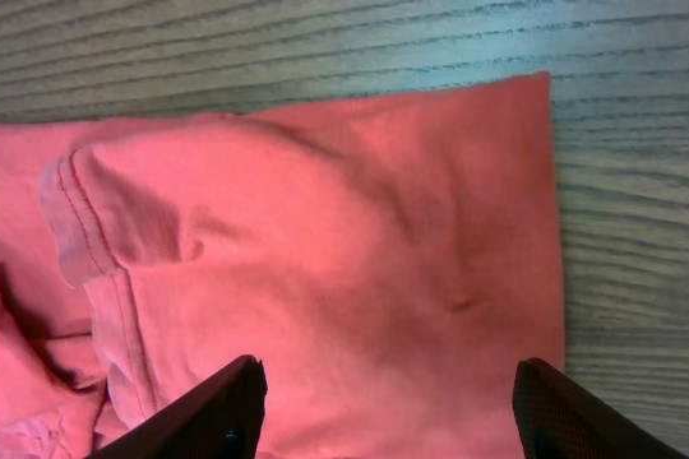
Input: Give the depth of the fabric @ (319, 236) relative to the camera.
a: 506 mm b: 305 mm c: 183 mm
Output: c: 183 mm
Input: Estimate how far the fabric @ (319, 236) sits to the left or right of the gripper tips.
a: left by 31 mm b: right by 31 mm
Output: a: left by 31 mm
